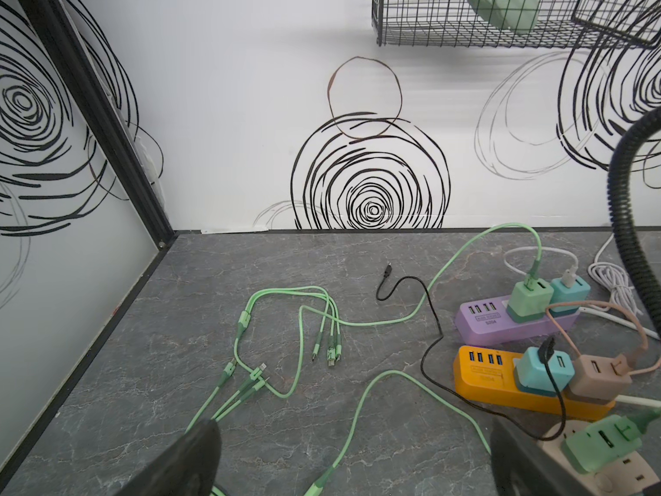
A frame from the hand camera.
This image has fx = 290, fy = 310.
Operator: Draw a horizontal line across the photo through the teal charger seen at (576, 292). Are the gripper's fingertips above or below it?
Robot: below
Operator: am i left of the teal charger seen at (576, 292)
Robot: yes
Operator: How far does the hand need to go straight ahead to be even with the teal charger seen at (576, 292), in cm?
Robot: 24.4
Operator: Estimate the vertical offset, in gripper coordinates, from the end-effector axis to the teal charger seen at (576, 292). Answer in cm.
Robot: down: 10.2
